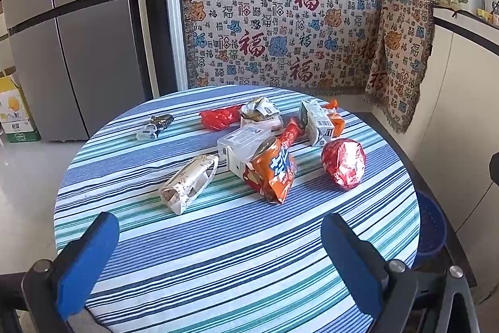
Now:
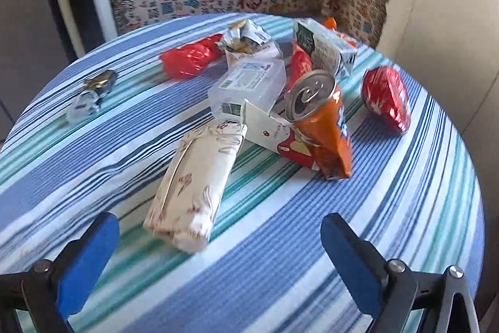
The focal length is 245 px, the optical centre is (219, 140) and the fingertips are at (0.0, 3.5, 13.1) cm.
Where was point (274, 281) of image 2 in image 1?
[210, 240]
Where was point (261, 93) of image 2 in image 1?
[244, 145]
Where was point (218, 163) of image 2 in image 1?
[196, 170]
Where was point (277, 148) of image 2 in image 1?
[243, 177]
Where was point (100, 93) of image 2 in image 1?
[159, 127]
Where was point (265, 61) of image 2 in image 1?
[261, 128]
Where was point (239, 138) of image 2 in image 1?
[212, 162]
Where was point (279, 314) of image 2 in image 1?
[204, 257]
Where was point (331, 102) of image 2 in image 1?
[269, 151]
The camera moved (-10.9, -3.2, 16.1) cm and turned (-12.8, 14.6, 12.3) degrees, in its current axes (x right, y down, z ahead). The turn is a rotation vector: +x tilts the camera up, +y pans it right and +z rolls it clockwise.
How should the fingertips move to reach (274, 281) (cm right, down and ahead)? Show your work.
In image 1: (210, 240)
Lens distortion: large, but it mostly cancels out here
Without the rotation = (210, 240) rotated by (12.8, -14.6, -12.3) degrees = (164, 189)
Parallax in x = 164 − 274 = -110 px
Pixels from centre = 164 − 219 = -55 px
Depth = (focal length × move right − pixels from centre × move ahead) ÷ parallax = (245 × (-10.9) − (-55) × 16.1) ÷ (-110) = (-2670.5 − (-885.5)) ÷ (-110) = -1785 ÷ (-110) = 16.2 cm
Right of the camera ≈ 4.2 cm
Down from the camera ≈ 10.8 cm
Offset = (right, down, depth) − fingertips = (4.2, 10.8, 16.2) − (0.0, 3.5, 13.1) = (4.2, 7.3, 3.1) cm
Between the fingers? no
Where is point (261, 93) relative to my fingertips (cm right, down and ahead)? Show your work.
In image 1: (244, 145)
Lens distortion: small
Without the rotation = (244, 145) rotated by (12.8, -14.6, -12.3) degrees = (176, 91)
Parallax in x = 176 − 261 = -85 px
Pixels from centre = 176 − 219 = -43 px
Depth = (focal length × move right − pixels from centre × move ahead) ÷ parallax = (245 × (-10.9) − (-43) × 16.1) ÷ (-85) = (-2670.5 − (-692.3)) ÷ (-85) = -1978.2 ÷ (-85) = 23.3 cm
Right of the camera ≈ 4.1 cm
Down from the camera ≈ -4.6 cm
Offset = (right, down, depth) − fingertips = (4.1, -4.6, 23.3) − (0.0, 3.5, 13.1) = (4.1, -8.1, 10.2) cm
Between the fingers? no
